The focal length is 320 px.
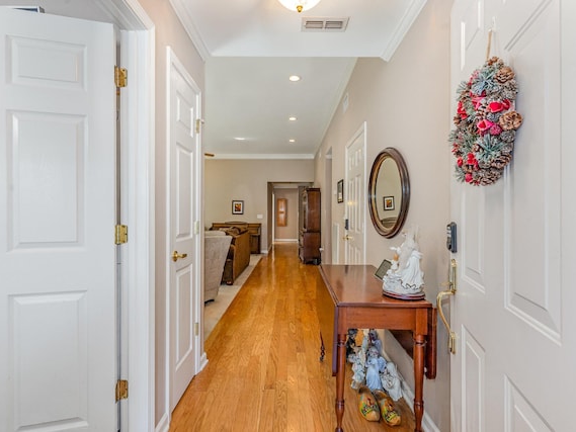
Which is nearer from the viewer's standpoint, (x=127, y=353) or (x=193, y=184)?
(x=127, y=353)

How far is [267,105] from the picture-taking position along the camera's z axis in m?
4.98

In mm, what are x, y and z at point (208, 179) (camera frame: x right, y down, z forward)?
(-2345, -1070, 9270)

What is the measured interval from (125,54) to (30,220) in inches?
34.9

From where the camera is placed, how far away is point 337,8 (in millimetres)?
1943

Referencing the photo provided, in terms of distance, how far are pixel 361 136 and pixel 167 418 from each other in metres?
2.84

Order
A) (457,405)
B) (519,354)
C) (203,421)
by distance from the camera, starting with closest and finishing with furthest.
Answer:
1. (519,354)
2. (457,405)
3. (203,421)

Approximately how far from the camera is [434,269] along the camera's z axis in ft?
5.54

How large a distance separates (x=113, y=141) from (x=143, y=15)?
1.97 ft

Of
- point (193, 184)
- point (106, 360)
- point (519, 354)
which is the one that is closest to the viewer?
point (519, 354)

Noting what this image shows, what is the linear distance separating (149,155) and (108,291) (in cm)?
68

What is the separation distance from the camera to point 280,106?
16.4 feet

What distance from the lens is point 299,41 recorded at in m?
2.31

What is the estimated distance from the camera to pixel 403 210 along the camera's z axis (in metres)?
2.06

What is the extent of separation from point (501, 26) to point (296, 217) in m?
13.2

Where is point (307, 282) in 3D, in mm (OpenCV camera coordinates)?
(333, 1148, 5412)

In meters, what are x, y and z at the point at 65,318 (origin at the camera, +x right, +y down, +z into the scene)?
(-1.02, 0.47, 1.45)

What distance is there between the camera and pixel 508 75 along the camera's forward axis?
755 mm

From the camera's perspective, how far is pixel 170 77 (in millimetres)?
1850

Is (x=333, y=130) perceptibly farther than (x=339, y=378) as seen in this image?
Yes

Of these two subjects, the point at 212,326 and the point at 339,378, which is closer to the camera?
the point at 339,378

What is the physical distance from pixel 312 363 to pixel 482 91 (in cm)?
230

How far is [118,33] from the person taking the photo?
1.54 m
